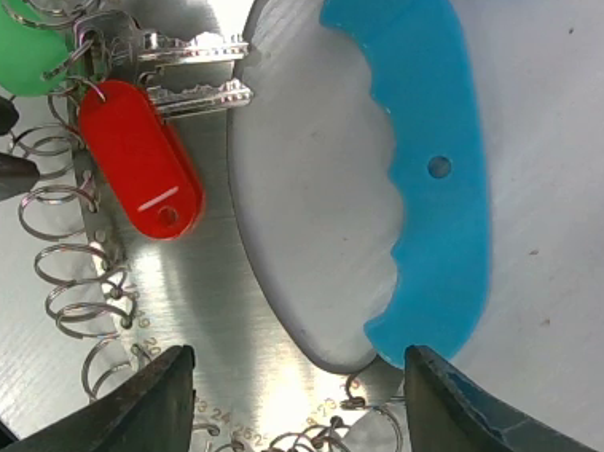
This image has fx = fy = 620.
The estimated width of the red-tagged key is 2 centimeters.
The green tag is at a depth of 18 centimeters.
Lengthwise, the red-tagged key comes in at around 5 centimeters.
